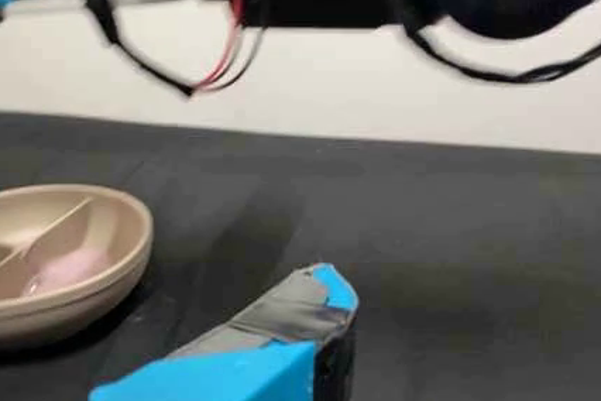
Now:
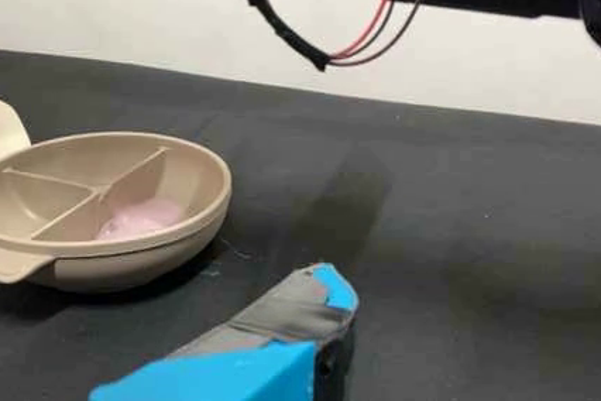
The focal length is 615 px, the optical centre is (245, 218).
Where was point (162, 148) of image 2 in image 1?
[88, 199]
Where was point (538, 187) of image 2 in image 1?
[439, 209]
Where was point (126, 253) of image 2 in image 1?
[47, 309]
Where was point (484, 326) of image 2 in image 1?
[392, 346]
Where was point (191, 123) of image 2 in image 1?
[115, 171]
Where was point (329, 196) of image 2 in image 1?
[249, 233]
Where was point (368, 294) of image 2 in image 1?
hidden
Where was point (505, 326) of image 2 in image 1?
[411, 344]
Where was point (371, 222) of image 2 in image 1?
[289, 255]
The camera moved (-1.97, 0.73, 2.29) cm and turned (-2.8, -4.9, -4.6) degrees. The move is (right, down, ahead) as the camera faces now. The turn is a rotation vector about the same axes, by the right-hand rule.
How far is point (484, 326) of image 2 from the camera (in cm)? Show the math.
Match in image 1: (392, 346)
Lens distortion: small
Without the rotation = (392, 346) rotated by (2.8, 4.9, 4.6) degrees = (437, 331)
Disparity in x = 437 - 484 = -47 px
Pixels from centre = 437 - 245 = 192 px
Depth = (focal length · move right - pixels from centre · move ahead) / disparity = (615 · (-1.97) - 192 · 2.29) / (-47) = (-1211.55 - 439.68) / (-47) = -1651.23 / (-47) = 35.1 cm
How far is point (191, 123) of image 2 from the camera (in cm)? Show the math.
Match in image 1: (115, 171)
Lens distortion: small
Without the rotation = (115, 171) rotated by (2.8, 4.9, 4.6) degrees = (174, 133)
Disparity in x = 174 - 191 = -17 px
Pixels from centre = 174 - 245 = -71 px
Depth = (focal length · move right - pixels from centre · move ahead) / disparity = (615 · (-1.97) - (-71) · 2.29) / (-17) = (-1211.55 - (-162.59)) / (-17) = -1048.96 / (-17) = 61.7 cm
